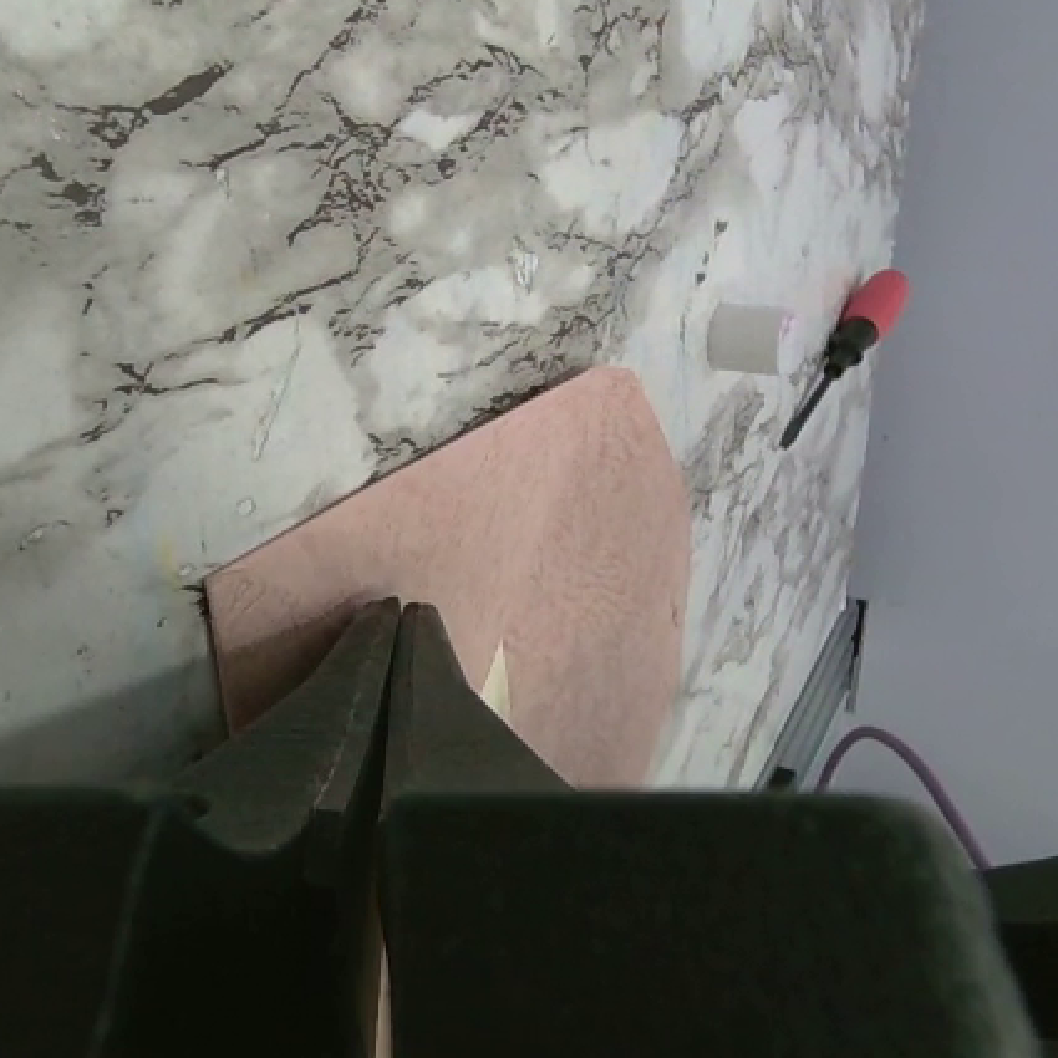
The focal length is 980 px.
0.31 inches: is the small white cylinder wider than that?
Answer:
yes
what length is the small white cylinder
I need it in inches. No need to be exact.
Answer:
1 inch
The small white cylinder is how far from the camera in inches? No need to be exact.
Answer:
11 inches
